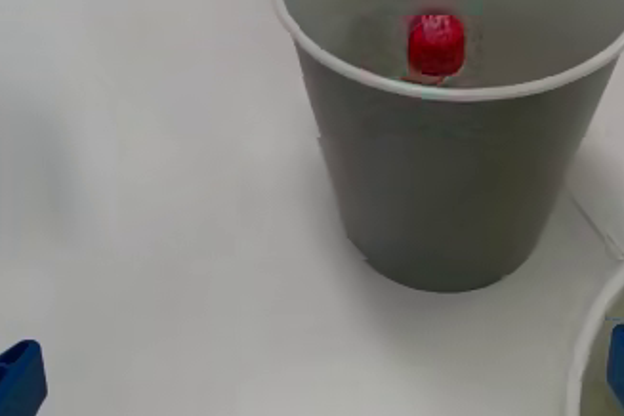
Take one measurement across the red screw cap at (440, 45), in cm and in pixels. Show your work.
True span ≈ 3.4 cm
Edge pixels: (409, 45), (464, 45)
Span in pixels = 464 − 409 = 55 px
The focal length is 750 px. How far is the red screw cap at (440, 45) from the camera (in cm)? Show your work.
Depth = focal length × true span / span in pixels = 750 × 3.4 / 55 = 46.4 cm
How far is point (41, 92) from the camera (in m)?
0.694
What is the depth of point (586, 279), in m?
0.530
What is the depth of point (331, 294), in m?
0.539
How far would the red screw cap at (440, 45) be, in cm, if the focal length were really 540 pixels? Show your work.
Depth = focal length × true span / span in pixels = 540 × 3.4 / 55 = 33.4 cm
